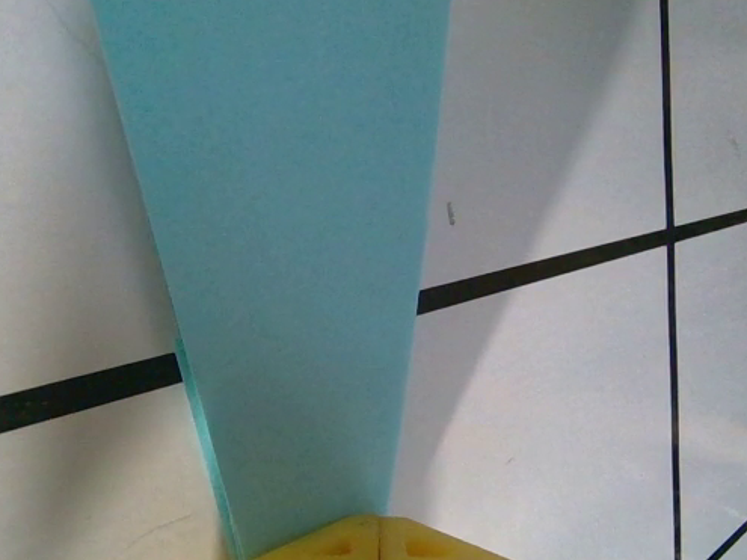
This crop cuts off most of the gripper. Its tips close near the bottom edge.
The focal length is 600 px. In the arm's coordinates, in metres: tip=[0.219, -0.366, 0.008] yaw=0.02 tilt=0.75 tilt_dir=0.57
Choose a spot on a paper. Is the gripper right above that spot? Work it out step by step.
Paper: at (282, 237)
Going straight down, the gripper lands at: (361, 542)
Gap right in the picture ~ -0.016 m
Gap up in the picture ~ 0.047 m
Picture right, in the arm's axes = (cos(yaw), sin(yaw)) = (cos(0.02), sin(0.02)) = (1.000, 0.020)
Picture up, in the arm's axes = (-sin(yaw), cos(yaw)) = (-0.020, 1.000)
Move = gap right * picture right + gap up * picture up = -0.016 * (1.000, 0.020) + 0.047 * (-0.020, 1.000) = (-0.017, 0.047) m
New position = tip + move = (0.219, -0.366) + (-0.017, 0.047) = (0.202, -0.319) m
Length of the move = sqrt((-0.017)**2 + 0.047**2) = 0.050 m
Lined up (within 0.02 m)? 0.050 >= 0.02, so no
